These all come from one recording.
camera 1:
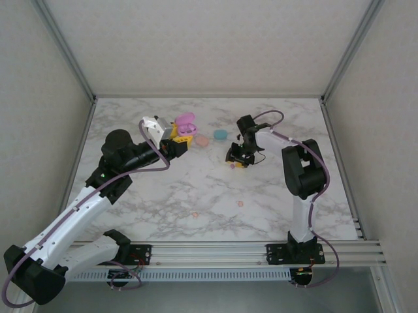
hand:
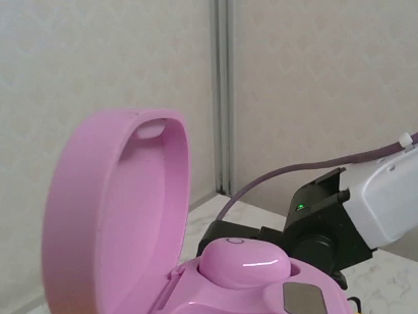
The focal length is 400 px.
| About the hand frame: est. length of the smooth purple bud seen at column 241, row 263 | 2.1 cm |
